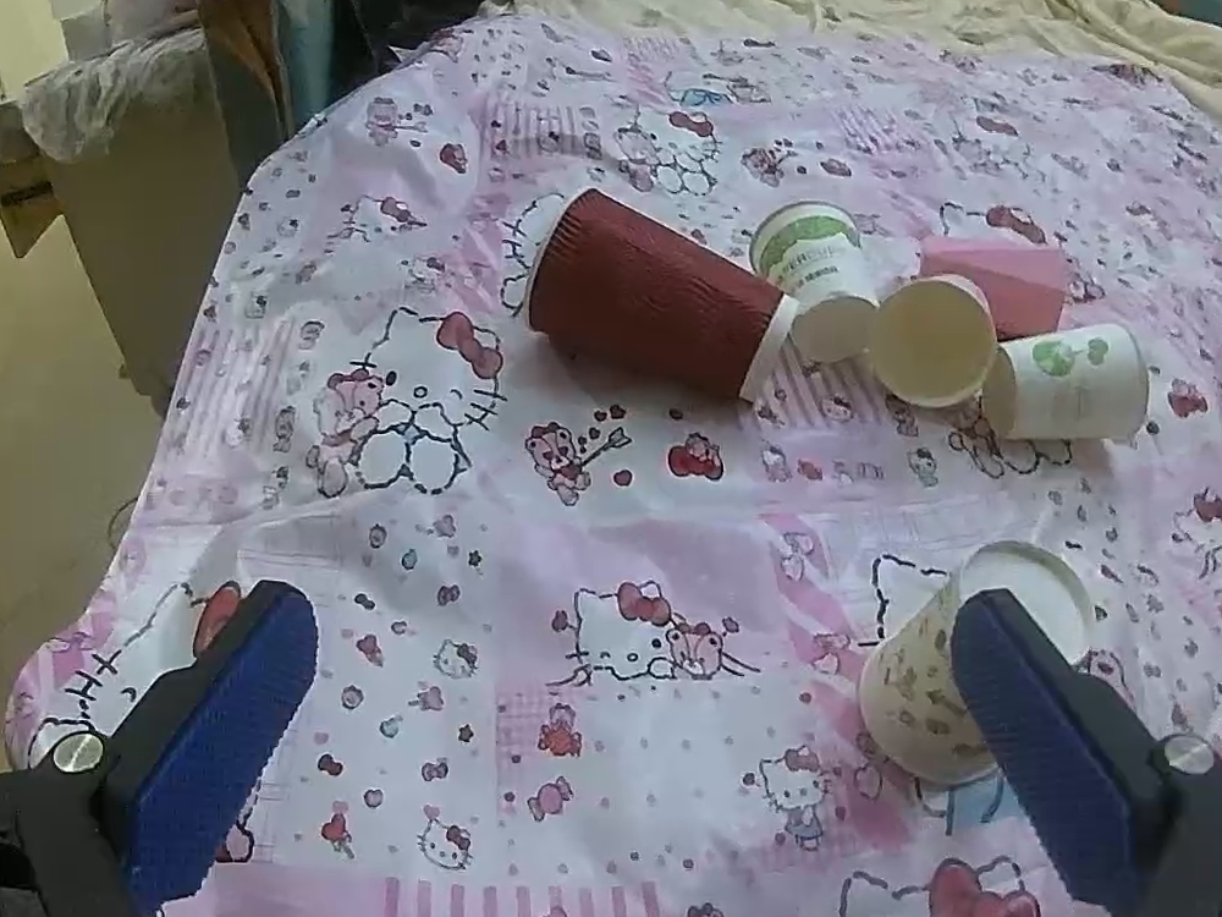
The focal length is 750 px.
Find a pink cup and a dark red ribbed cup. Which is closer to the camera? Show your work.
Pink cup: at (1024, 278), depth ~ 42.0 cm
Dark red ribbed cup: at (623, 290), depth ~ 37.0 cm
Comparison: 37.0 < 42.0
Closer to the camera: dark red ribbed cup
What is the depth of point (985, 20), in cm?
110.9
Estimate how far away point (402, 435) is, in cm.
34.4
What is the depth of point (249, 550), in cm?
29.4
